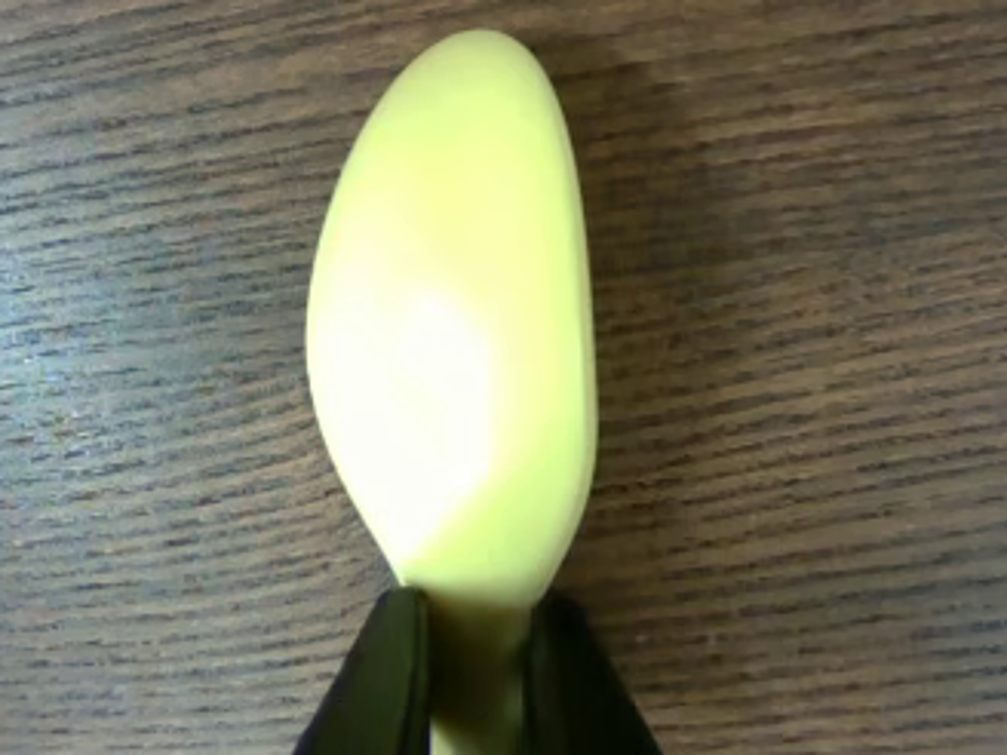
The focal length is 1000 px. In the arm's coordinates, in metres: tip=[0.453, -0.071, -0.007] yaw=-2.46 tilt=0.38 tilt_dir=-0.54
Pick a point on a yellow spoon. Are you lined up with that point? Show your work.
Yellow spoon: at (449, 357)
Going straight down, the gripper lands at: (476, 638)
Offset right in the image: about -0.002 m
Offset up in the image: about 0.028 m
Image right, in the arm's axes = (cos(yaw), sin(yaw)) = (cos(-2.46), sin(-2.46)) = (-0.777, -0.630)
Image up, in the arm's axes = (-sin(yaw), cos(yaw)) = (0.630, -0.777)
Move = offset right * image right + offset up * image up = -0.002 * (-0.777, -0.630) + 0.028 * (0.630, -0.777) = (0.019, -0.020) m
Target = tip + move = (0.453, -0.071) + (0.019, -0.020) = (0.472, -0.091) m
Distance to move = sqrt(0.019^2 + (-0.020)^2) = 0.028 m
Lined up (within 0.02 m)? 0.028 >= 0.02, so no
